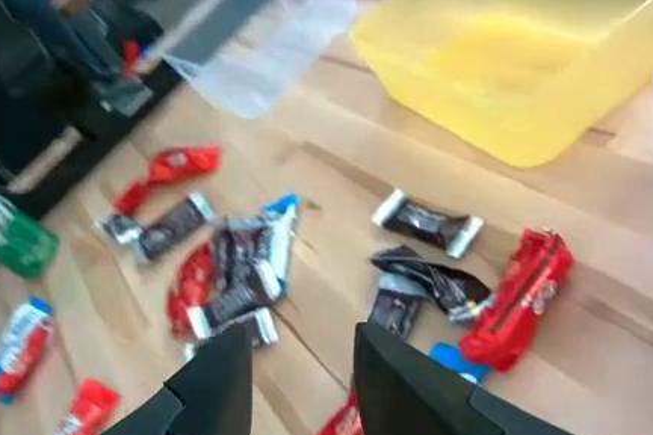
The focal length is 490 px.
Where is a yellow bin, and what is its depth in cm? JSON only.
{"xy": [514, 68], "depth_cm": 36.3}
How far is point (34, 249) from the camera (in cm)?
54.2
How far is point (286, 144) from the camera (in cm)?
45.1
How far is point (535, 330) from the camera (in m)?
0.254
